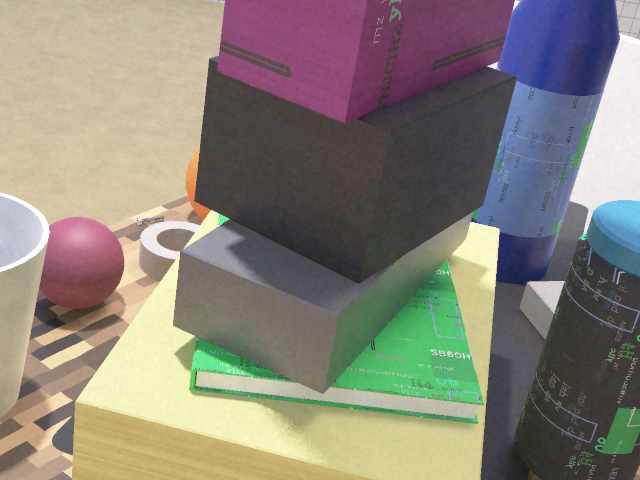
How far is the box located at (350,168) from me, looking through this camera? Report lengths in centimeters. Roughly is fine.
39 centimeters.

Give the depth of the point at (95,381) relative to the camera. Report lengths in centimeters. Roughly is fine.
40 centimeters.

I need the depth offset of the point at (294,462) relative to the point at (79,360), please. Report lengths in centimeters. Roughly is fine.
-17 centimeters.

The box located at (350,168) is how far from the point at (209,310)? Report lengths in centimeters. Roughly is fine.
9 centimeters.

